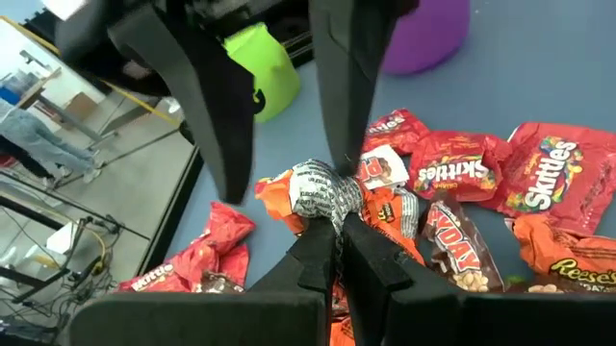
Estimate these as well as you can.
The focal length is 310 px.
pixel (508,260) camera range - 0.196 meters
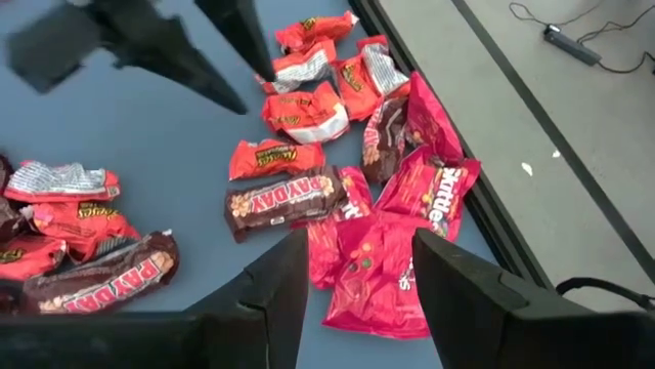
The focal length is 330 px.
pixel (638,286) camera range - 1.220 meters
